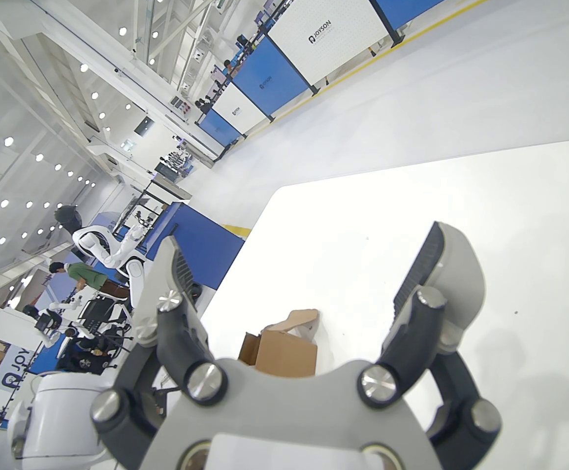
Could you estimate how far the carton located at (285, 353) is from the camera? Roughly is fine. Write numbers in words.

thirty-eight centimetres

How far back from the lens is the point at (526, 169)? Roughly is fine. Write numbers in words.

thirty-three centimetres

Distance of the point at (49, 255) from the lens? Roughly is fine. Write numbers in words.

five hundred sixteen centimetres

